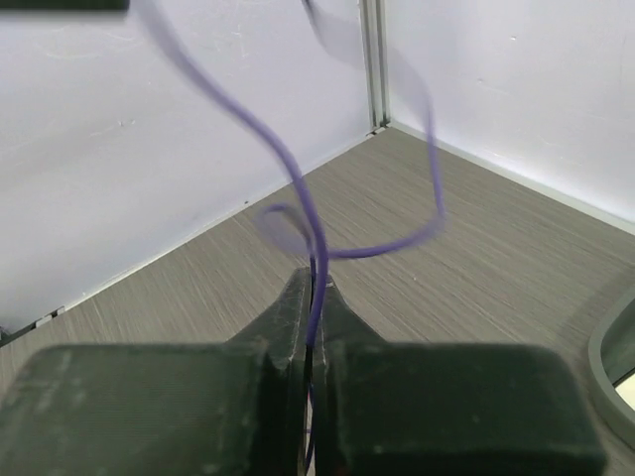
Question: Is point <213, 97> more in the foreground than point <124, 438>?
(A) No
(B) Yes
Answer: A

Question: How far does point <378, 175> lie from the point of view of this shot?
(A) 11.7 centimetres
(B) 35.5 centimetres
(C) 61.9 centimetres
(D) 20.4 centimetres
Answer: C

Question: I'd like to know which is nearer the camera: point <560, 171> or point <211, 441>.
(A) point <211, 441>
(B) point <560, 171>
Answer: A

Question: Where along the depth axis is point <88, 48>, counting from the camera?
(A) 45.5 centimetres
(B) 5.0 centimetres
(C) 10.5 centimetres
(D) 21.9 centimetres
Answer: A

